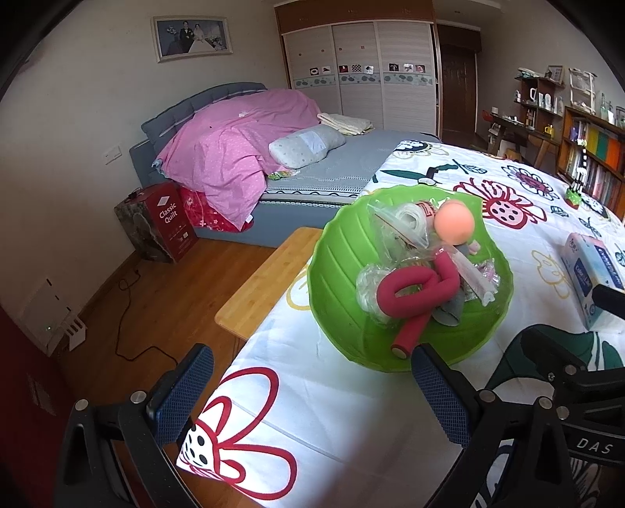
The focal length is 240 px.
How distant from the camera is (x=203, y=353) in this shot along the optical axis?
96 millimetres

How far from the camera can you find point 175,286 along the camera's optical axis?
4.439 feet

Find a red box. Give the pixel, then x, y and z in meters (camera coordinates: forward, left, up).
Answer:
(164, 222), at (1.357, 1.000, 0.351)

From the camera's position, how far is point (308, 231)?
1.07 m

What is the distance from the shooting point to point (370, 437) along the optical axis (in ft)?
0.43

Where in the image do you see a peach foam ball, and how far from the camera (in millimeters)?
[455, 224], 180 millimeters

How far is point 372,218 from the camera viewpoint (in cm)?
22.1

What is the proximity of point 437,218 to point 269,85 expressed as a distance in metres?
3.66

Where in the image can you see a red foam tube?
[414, 287]

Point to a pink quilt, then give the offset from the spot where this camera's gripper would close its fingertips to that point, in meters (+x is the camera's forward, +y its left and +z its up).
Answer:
(234, 156), offset (1.025, 0.437, 0.687)

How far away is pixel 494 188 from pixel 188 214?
1.73 meters

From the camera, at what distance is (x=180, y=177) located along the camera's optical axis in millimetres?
1370

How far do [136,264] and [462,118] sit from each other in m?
5.59

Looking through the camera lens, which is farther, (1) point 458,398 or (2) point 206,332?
(2) point 206,332

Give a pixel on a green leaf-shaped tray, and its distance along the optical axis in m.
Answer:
[336, 273], 0.212 m

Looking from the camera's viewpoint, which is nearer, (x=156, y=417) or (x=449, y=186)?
(x=156, y=417)

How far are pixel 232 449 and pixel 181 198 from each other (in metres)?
1.73

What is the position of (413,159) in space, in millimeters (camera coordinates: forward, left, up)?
(440, -210, 246)

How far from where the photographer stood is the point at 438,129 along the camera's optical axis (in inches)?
106.34

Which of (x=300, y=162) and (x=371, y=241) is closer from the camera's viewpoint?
(x=371, y=241)

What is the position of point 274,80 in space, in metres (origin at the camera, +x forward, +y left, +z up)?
(2.644, 0.587, 2.864)

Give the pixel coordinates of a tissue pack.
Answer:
[593,277]

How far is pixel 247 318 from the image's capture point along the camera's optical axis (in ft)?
2.49
